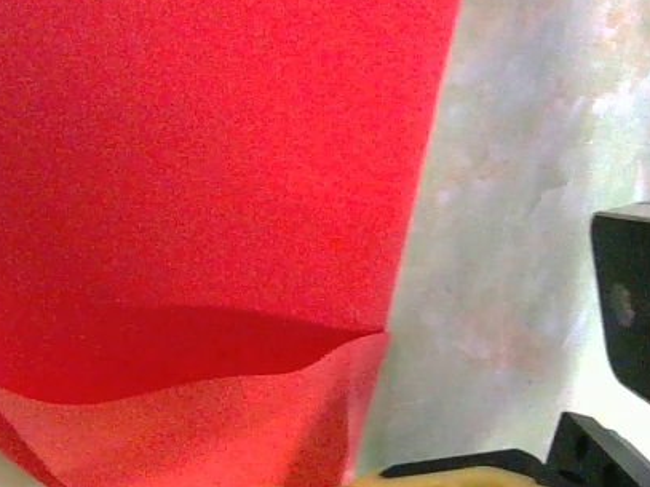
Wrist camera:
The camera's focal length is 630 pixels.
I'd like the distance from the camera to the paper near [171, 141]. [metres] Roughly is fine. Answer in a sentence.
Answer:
The depth of the paper near [171, 141] is 0.10m.
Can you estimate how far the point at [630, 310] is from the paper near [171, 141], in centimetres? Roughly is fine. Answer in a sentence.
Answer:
The Euclidean distance from the paper near [171, 141] to the point at [630, 310] measures 11cm.
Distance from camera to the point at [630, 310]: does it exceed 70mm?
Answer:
yep
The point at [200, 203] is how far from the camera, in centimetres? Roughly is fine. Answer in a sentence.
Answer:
The point at [200, 203] has a depth from the camera of 10cm.
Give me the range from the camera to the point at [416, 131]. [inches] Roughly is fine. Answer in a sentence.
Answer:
Relative to the camera, the point at [416, 131] sits at a depth of 6in.
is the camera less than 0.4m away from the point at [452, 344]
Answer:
yep
